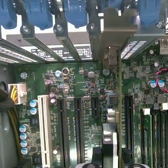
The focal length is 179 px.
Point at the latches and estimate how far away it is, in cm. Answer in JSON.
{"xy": [76, 6], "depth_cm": 9.5}
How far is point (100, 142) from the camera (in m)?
0.222
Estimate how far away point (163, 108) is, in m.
0.204
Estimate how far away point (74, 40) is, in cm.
12.5
